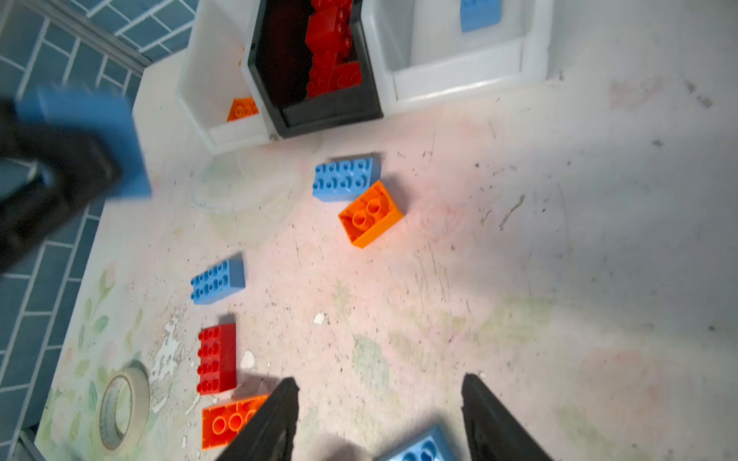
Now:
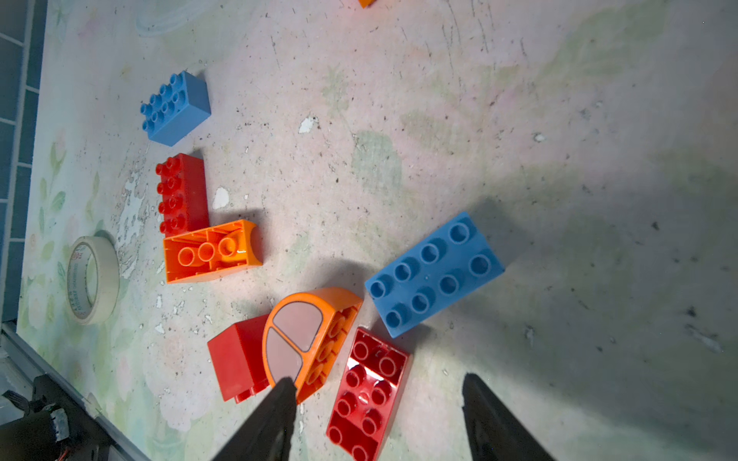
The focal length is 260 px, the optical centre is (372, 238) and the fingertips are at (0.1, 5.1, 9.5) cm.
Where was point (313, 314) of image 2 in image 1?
out of view
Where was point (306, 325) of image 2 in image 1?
out of view
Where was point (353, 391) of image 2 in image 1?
out of view
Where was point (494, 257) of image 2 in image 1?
out of view
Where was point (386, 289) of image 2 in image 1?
out of view
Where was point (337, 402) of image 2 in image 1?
out of view
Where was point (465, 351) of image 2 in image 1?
out of view
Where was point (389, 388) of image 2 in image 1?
out of view
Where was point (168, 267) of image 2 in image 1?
[203, 435]
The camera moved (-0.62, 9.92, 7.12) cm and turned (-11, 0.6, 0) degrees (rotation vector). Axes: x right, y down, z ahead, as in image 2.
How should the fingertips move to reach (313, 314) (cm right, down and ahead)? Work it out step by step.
Match in image 1: out of view, so can't triangulate
Estimated depth: about 14.1 cm
Right of the camera: about -3.2 cm
Down from the camera: about 3.8 cm
Offset = (right, down, depth) - fingertips = (-3.2, 3.8, 14.1) - (0.1, 5.1, 9.5) = (-3.3, -1.3, 4.6) cm
Between the fingers? no
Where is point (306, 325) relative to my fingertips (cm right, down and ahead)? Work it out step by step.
Match in image 1: out of view, so can't triangulate
Estimated depth: about 14.3 cm
Right of the camera: about -3.6 cm
Down from the camera: about 4.5 cm
Offset = (right, down, depth) - fingertips = (-3.6, 4.5, 14.3) - (0.1, 5.1, 9.5) = (-3.7, -0.6, 4.8) cm
Between the fingers? no
